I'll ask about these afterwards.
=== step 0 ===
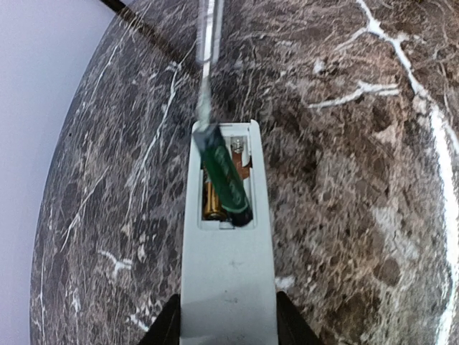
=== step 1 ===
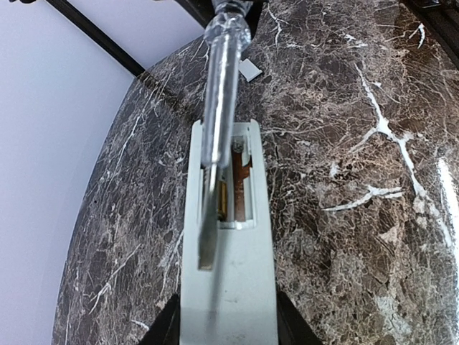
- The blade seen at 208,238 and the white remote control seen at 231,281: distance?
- 0.7 in
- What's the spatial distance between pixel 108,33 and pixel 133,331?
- 31.6 in
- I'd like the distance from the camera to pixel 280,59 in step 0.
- 7.8 in
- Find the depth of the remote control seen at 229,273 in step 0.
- 3.4 in
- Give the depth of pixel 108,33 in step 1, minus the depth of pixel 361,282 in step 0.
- 20.8 in
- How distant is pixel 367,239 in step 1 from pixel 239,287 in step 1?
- 5.4 in
